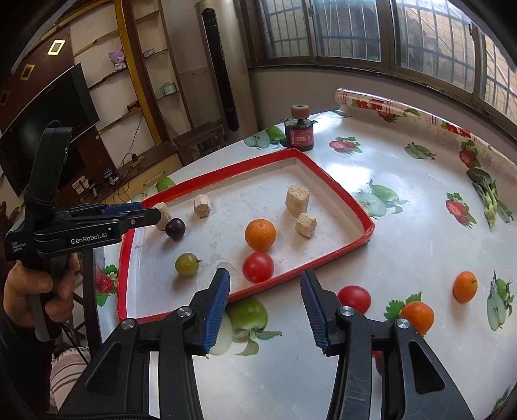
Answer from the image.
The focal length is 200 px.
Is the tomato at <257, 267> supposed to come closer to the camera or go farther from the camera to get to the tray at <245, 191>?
farther
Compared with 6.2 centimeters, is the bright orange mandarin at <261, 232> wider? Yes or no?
no
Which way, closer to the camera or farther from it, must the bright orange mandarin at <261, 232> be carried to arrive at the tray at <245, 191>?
farther
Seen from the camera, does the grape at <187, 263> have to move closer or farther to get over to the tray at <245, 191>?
farther
